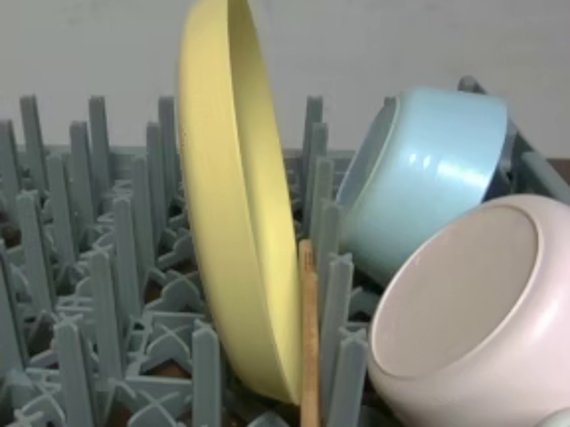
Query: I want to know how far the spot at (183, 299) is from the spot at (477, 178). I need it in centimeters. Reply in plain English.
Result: I get 17.0 centimetres.
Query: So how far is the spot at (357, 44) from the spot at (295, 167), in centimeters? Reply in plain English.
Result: They're about 13.6 centimetres apart.
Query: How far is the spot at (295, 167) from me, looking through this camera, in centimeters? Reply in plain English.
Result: Somewhere near 50.8 centimetres.
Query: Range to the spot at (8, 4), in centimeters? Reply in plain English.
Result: Maybe 54.5 centimetres.
